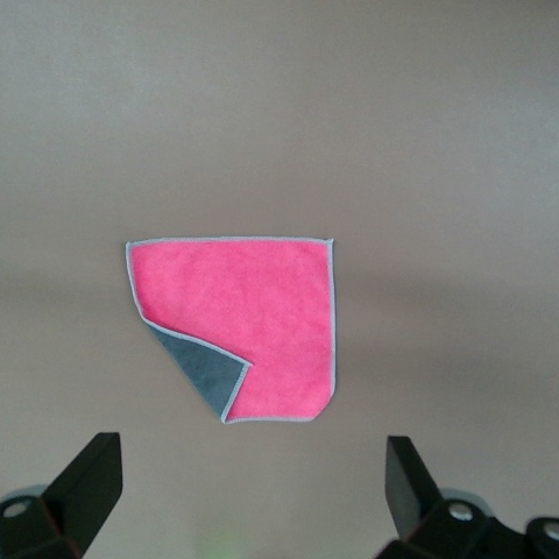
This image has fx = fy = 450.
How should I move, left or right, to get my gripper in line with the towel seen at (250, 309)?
left
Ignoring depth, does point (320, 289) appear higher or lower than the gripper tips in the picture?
higher
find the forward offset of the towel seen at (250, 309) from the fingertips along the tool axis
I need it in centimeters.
approximately 38cm
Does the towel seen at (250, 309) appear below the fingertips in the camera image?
no
